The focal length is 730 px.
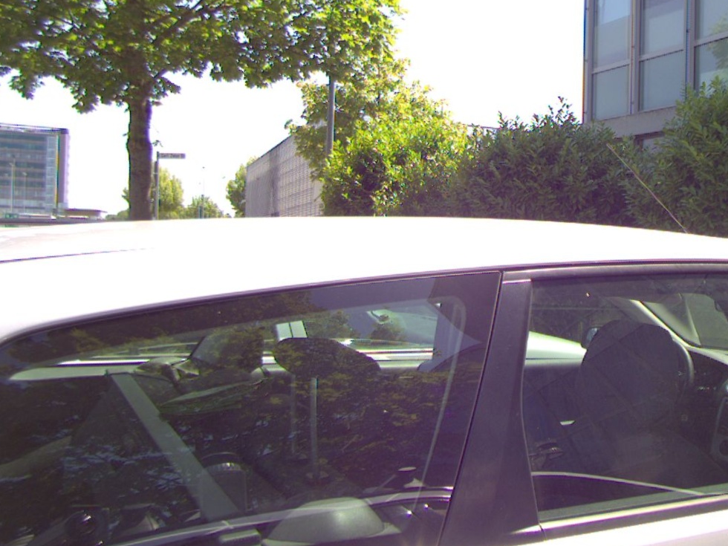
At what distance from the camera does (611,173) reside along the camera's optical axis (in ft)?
28.0

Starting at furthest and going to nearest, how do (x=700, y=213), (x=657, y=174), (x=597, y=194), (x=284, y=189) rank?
(x=284, y=189)
(x=597, y=194)
(x=657, y=174)
(x=700, y=213)

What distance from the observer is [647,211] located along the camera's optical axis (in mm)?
7460

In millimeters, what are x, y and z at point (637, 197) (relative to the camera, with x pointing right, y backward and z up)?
(2950, -7536, 784)

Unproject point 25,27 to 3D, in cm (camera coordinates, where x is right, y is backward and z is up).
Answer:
(-373, -881, 266)

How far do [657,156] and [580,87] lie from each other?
6.20 meters

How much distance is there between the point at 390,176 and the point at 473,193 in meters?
3.26

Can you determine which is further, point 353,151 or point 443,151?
point 353,151

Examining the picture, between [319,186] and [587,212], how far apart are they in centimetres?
608

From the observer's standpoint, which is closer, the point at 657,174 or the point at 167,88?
the point at 657,174

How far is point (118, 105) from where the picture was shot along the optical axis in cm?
947

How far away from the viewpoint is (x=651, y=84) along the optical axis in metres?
12.0

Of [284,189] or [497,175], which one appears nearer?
[497,175]

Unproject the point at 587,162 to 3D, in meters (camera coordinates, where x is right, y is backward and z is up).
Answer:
(2.90, -9.13, 1.38)

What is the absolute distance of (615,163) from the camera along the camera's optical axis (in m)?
8.91

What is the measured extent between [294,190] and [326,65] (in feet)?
143

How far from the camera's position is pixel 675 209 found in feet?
23.6

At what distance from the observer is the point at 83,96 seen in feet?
31.9

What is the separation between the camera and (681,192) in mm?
7141

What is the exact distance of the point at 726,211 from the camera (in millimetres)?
6564

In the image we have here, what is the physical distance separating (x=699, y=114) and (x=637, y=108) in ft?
15.0

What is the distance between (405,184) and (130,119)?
13.5 ft

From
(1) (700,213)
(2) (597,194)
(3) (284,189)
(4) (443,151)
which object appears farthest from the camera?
(3) (284,189)
